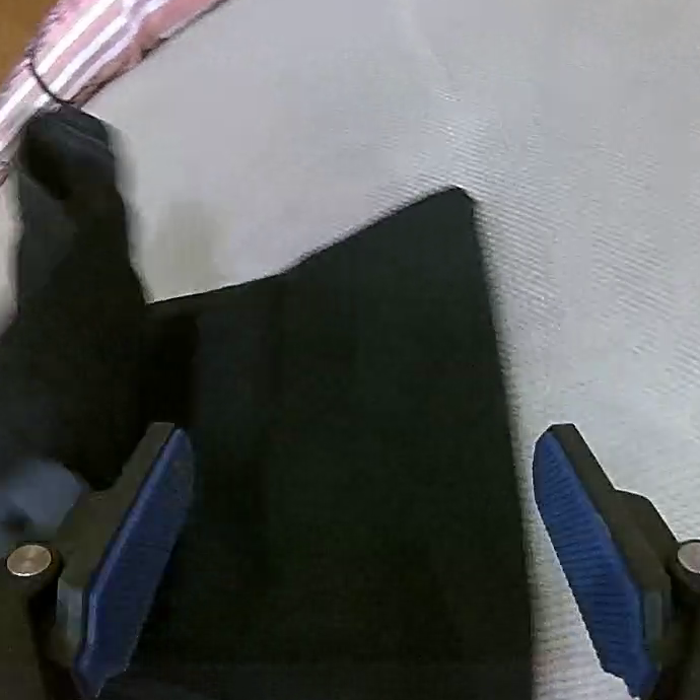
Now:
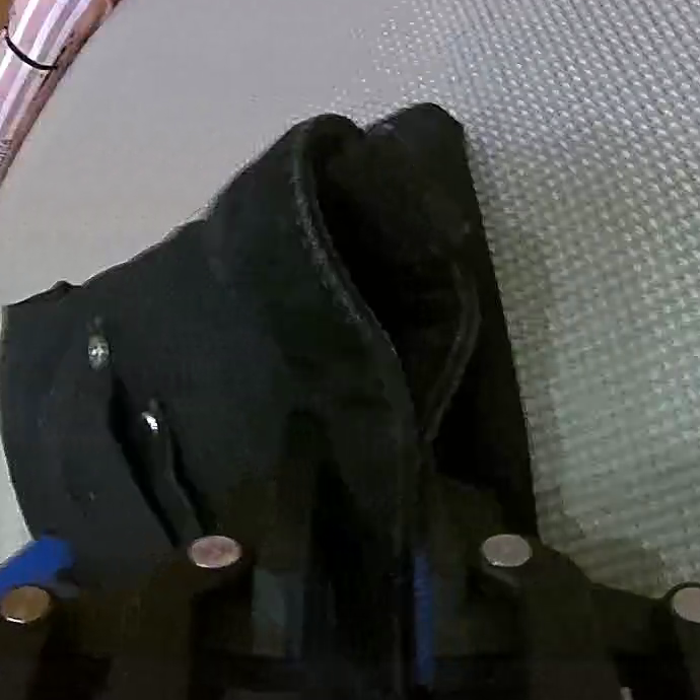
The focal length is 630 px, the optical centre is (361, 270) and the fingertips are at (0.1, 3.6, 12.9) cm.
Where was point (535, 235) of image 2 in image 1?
[535, 294]
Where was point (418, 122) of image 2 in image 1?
[456, 202]
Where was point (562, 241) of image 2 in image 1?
[554, 300]
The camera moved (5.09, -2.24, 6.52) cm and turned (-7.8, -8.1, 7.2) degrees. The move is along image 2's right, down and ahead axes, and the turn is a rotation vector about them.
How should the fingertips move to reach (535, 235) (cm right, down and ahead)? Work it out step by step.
In image 1: (535, 294)
Lens distortion: small
With the camera's turn undone = (535, 294) rotated by (7.8, 8.1, -7.2) degrees = (633, 178)
Shift in x = 633 - 535 = 98 px
Pixels from centre = 633 - 361 = 272 px
Depth = (focal length · move right - pixels from centre · move ahead) / shift = (630 · 5.09 - 272 · 6.52) / 98 = (3206.7 - 1773.44) / 98 = 1433.26 / 98 = 14.6 cm
Right of the camera = (x - centre x) · depth / focal length = (535 - 361) · 14.6 / 630 = 4.0 cm
Down from the camera = (y - centre y) · depth / focal length = (235 - 270) · 14.6 / 630 = -0.8 cm
From the fingertips = (right, down, depth) - fingertips = (4.0, -0.8, 14.6) - (0.1, 3.6, 12.9) = (3.9, -4.4, 1.7) cm
Between the fingers? no
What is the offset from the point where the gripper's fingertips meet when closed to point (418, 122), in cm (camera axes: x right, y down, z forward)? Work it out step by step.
In image 1: (456, 202)
Lens distortion: small
With the camera's turn undone = (456, 202) rotated by (7.8, 8.1, -7.2) degrees = (538, 92)
Shift in x = 538 - 418 = 120 px
Pixels from centre = 538 - 361 = 177 px
Depth = (focal length · move right - pixels from centre · move ahead) / shift = (630 · 5.09 - 177 · 6.52) / 120 = (3206.7 - 1154.04) / 120 = 2052.66 / 120 = 17.1 cm
Right of the camera = (x - centre x) · depth / focal length = (418 - 361) · 17.1 / 630 = 1.5 cm
Down from the camera = (y - centre y) · depth / focal length = (122 - 270) · 17.1 / 630 = -4.0 cm
From the fingertips = (right, down, depth) - fingertips = (1.5, -4.0, 17.1) - (0.1, 3.6, 12.9) = (1.4, -7.6, 4.2) cm
Between the fingers? no
